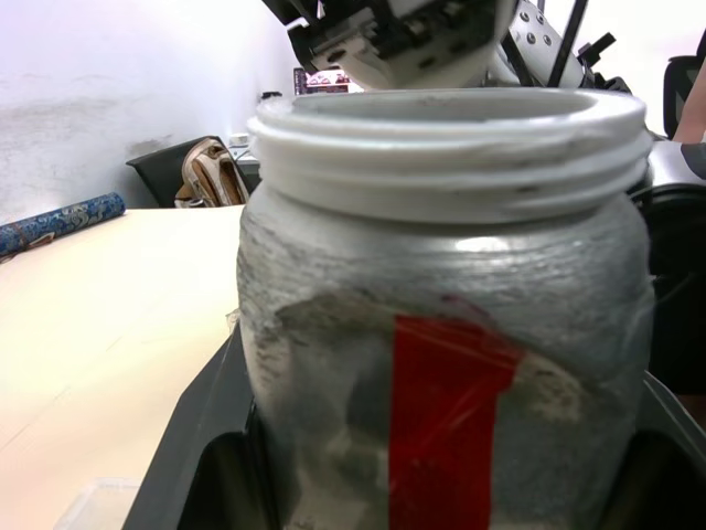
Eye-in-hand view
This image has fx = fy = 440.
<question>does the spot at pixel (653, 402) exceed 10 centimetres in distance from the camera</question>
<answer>No.</answer>
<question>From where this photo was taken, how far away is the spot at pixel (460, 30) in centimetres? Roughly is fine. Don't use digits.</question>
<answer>Fourteen centimetres.</answer>
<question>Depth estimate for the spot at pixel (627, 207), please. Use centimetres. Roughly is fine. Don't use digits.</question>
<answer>Six centimetres.</answer>
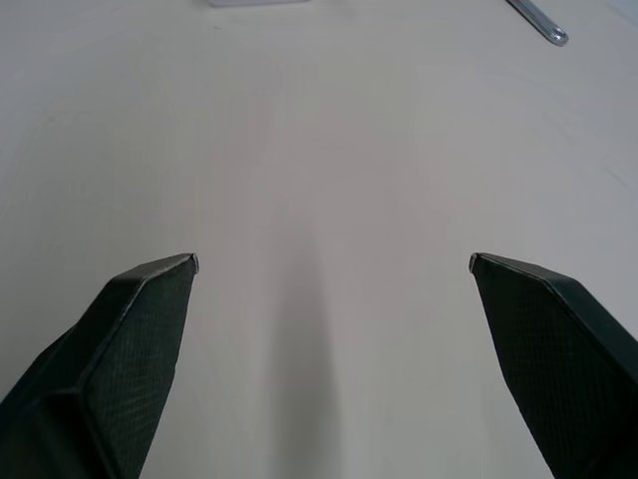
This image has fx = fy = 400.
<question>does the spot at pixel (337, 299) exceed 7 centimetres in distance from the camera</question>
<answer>Yes.</answer>
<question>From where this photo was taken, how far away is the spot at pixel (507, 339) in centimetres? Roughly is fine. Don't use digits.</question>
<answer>Eight centimetres.</answer>
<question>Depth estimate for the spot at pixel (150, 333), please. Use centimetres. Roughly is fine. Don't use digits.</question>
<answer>Seven centimetres.</answer>
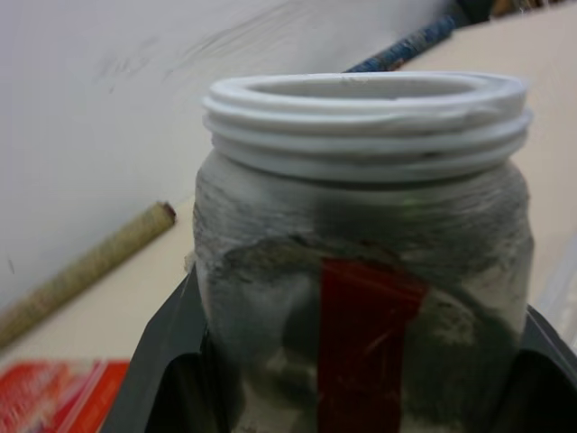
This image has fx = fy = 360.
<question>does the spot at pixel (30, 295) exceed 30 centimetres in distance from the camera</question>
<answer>Yes.</answer>
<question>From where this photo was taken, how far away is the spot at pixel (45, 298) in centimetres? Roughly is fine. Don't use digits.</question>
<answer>Forty-seven centimetres.</answer>
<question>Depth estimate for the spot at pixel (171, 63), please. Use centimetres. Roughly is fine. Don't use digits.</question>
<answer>Sixty centimetres.</answer>
